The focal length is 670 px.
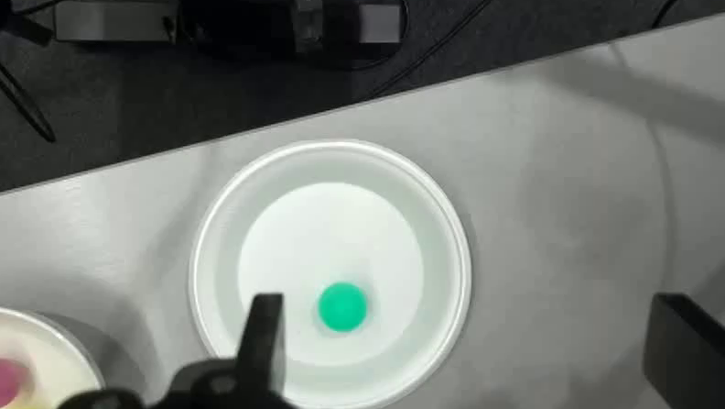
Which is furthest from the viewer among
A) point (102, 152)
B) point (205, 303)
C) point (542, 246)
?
point (102, 152)

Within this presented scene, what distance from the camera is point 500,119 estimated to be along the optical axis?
56.0 centimetres

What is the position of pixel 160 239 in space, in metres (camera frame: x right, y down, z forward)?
(-0.166, 0.029, 0.544)

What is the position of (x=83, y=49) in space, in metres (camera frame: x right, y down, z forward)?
(-0.528, -0.294, 1.262)

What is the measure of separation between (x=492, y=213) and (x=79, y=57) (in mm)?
993

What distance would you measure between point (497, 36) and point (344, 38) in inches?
12.64

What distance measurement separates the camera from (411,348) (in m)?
0.552

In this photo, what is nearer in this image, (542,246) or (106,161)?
(542,246)

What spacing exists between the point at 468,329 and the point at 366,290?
9.3 cm

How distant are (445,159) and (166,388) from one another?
301 mm

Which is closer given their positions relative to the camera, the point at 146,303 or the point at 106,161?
the point at 146,303

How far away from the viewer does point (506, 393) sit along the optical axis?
22.61 inches

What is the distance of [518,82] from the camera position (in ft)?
1.835

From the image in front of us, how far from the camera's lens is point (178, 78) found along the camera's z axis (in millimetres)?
1280

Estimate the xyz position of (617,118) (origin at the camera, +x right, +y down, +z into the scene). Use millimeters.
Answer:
(210, -70, 568)

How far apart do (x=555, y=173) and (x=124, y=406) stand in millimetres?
504

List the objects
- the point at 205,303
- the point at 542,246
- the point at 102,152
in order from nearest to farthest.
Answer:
the point at 205,303, the point at 542,246, the point at 102,152

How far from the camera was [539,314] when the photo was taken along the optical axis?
572 millimetres

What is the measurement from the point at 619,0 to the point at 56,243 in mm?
1195

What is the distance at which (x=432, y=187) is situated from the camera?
0.531 m

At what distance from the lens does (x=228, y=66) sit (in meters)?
1.288

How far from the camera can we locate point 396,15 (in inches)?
48.56

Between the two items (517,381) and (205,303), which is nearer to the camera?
(205,303)
